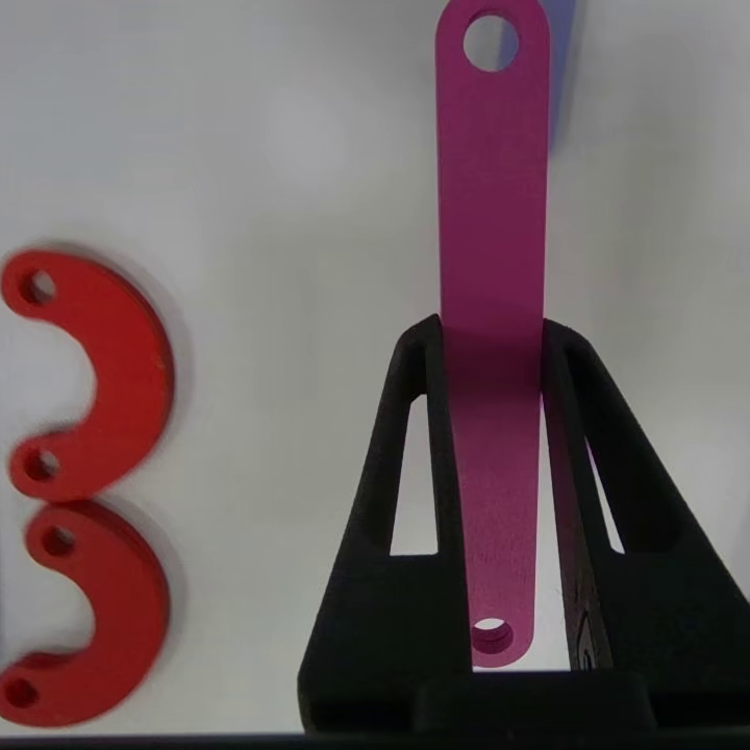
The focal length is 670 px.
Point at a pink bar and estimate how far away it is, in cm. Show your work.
Pixel: (494, 260)
Edges: (443, 333), (542, 333)
Size in pixels = 542 − 443 = 99 px
Actual size ≈ 1.8 cm
Distance from the camera = focal length × actual size / size in pixels = 670 × 1.8 / 99 = 12.2 cm
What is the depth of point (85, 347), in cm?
18.3
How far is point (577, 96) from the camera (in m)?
0.19
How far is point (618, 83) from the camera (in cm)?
18.7
